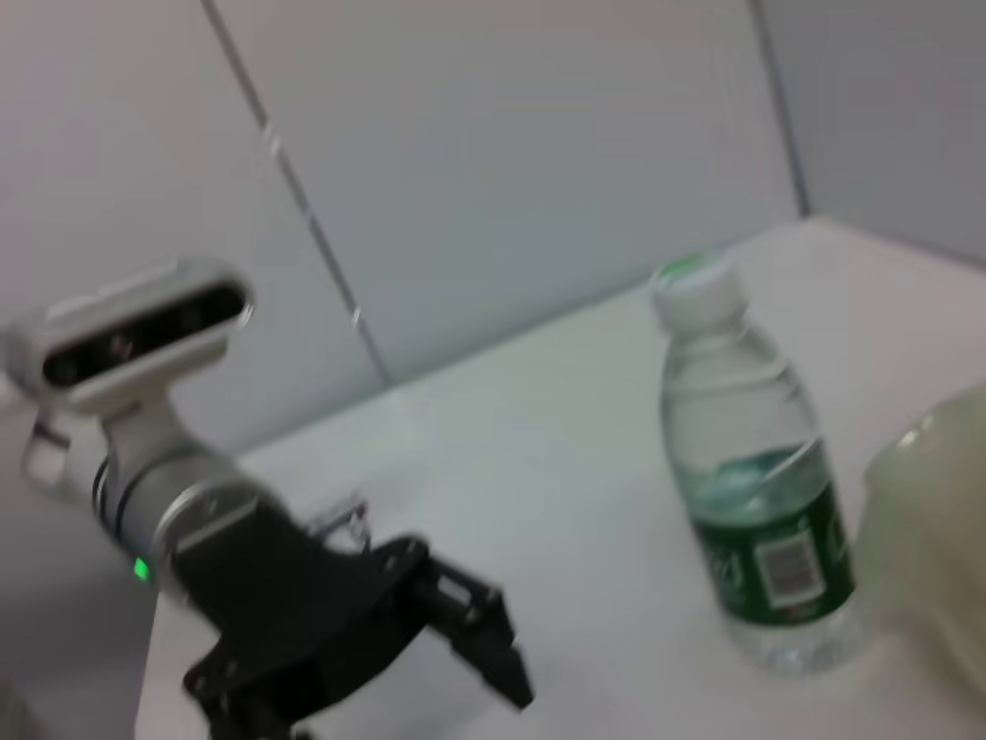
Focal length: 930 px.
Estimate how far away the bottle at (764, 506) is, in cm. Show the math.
Real span ≈ 17.8 cm
Edge pixels: (679, 259), (821, 669)
Span in the image = √((821 - 679)² + (669 - 259)²) = 434 px
Distance from the camera = focal length · real span / span in the image = 930 · 17.8 / 434 = 38.1 cm
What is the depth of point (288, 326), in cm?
78.7
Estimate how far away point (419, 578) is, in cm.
31.4
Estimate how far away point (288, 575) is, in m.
0.31
